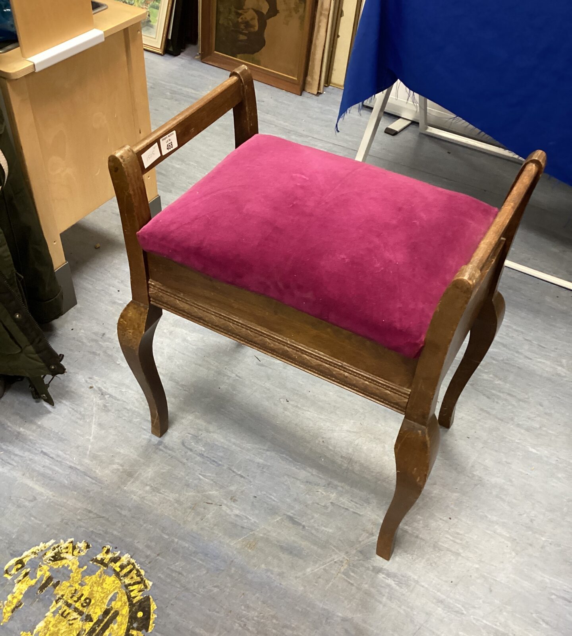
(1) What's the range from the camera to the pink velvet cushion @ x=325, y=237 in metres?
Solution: 1.39 m
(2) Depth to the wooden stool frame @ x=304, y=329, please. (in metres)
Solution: 1.40 m
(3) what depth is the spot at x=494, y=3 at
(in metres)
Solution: 1.81 m
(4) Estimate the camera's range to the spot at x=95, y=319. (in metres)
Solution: 2.02 m
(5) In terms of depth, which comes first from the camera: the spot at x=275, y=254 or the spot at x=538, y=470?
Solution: the spot at x=275, y=254
